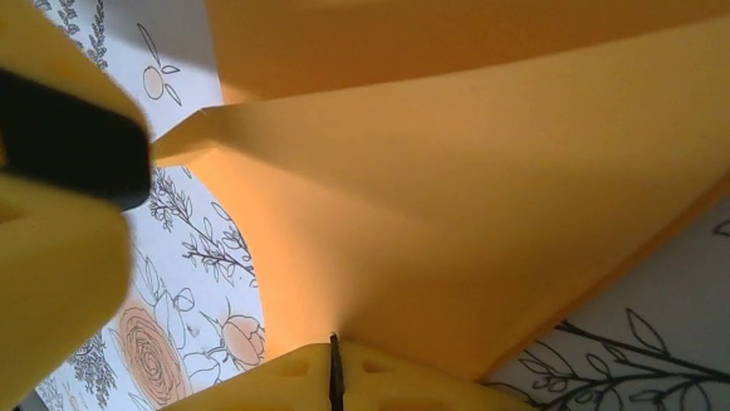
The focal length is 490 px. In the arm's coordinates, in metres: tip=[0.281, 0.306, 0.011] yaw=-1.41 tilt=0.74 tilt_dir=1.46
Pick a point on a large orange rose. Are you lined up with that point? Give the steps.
Large orange rose: pixel (150, 355)
Spot straight below the gripper: (339, 363)
Offset right in the image ≈ -0.078 m
Offset up in the image ≈ -0.034 m
Image right, in the arm's axes = (cos(yaw), sin(yaw)) = (cos(-1.41), sin(-1.41)) = (0.160, -0.987)
Image up, in the arm's axes = (-sin(yaw), cos(yaw)) = (0.987, 0.160)
Move = offset right * image right + offset up * image up = -0.078 * (0.160, -0.987) + (-0.034) * (0.987, 0.160) = (-0.046, 0.072) m
Target = tip + move = (0.281, 0.306) + (-0.046, 0.072) = (0.235, 0.378) m
Distance to move = sqrt((-0.046)^2 + 0.072^2) = 0.085 m
Lined up (within 0.02 m)? 0.085 >= 0.02, so no
